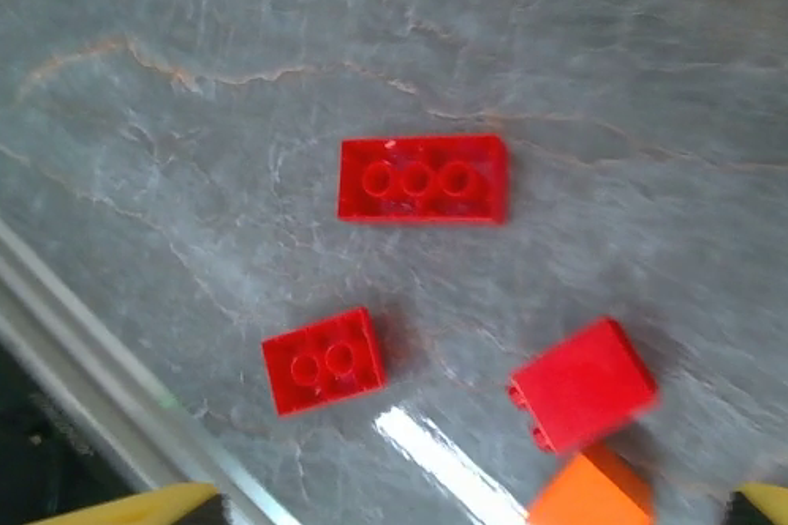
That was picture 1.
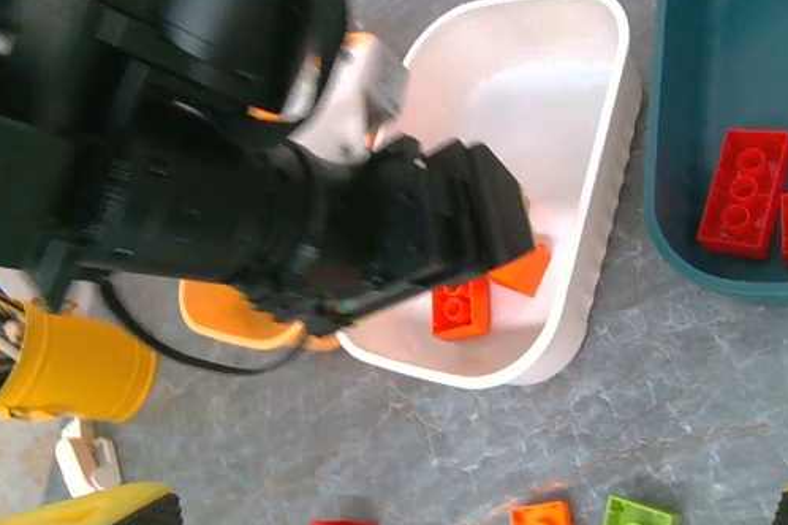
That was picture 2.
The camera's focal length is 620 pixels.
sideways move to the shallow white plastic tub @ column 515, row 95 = Right: 3.0 cm.
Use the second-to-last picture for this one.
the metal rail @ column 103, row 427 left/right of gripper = Left.
